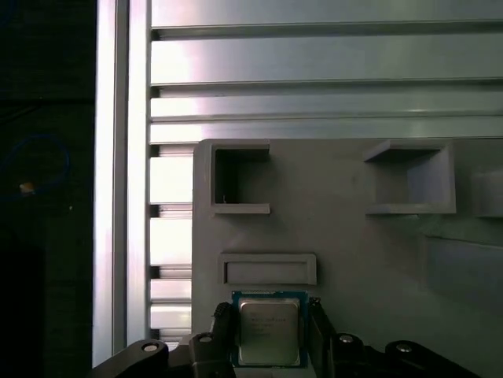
the grey plastic holder block seen at (238, 268) length estimate ... 5.7 cm
breadth of the grey plastic holder block seen at (238, 268) ... 1.8 cm
